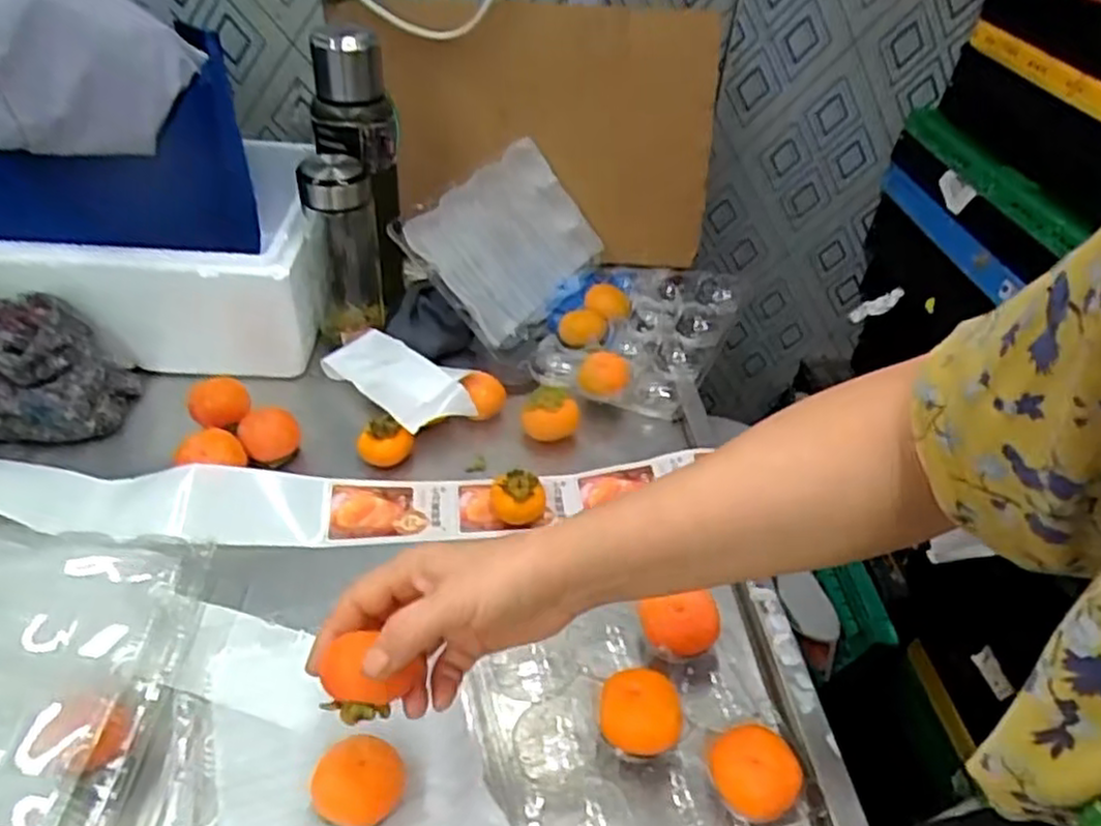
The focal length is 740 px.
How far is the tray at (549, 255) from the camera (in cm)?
75.5
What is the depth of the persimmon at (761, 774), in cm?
44.0
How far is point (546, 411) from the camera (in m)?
0.664
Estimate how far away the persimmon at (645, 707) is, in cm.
46.4
